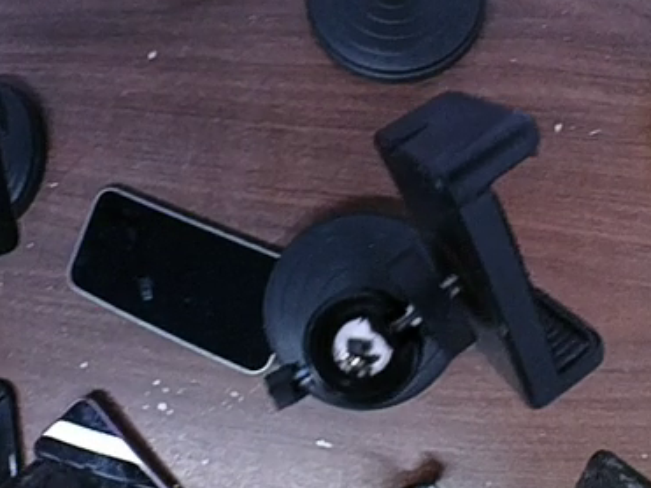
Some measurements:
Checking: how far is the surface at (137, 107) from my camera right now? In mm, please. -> 375
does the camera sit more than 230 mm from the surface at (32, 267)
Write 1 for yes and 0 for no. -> 1
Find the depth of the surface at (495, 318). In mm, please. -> 123
